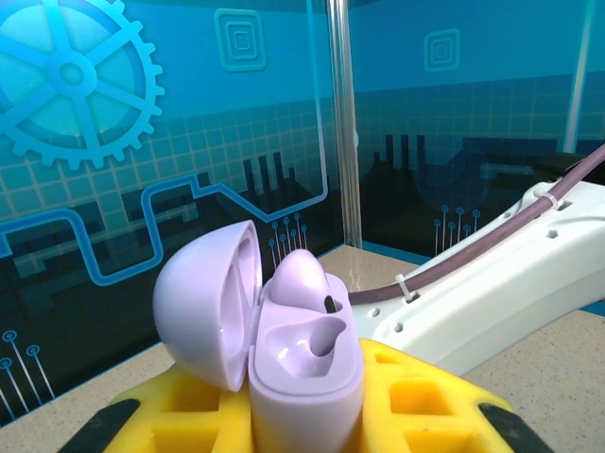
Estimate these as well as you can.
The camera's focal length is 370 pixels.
- Which of the two, the spot at (181, 229) or the spot at (237, 375), is further from the camera?
= spot at (181, 229)
- Which of the two, the spot at (63, 386) or the spot at (474, 147), is further from the camera?
= spot at (474, 147)
- Which of the two, the spot at (48, 360) or the spot at (330, 411), is further from the camera?
= spot at (48, 360)
- Give the depth of the spot at (100, 256) relative to the camera. In centimetres, please. A rough figure will do.
= 63
